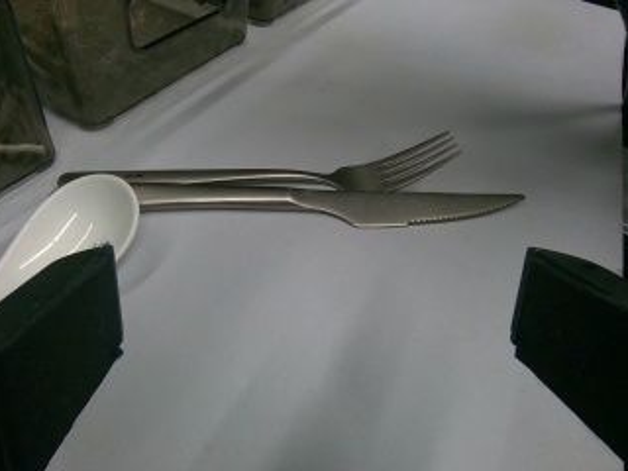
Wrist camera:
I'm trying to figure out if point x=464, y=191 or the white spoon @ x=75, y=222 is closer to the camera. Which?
white spoon @ x=75, y=222
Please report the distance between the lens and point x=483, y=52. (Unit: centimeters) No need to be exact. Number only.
36
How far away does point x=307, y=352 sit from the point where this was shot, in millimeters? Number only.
159
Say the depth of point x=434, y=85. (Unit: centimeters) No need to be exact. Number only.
31
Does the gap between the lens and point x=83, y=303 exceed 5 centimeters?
Yes.
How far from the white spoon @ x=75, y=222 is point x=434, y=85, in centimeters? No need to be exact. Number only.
26
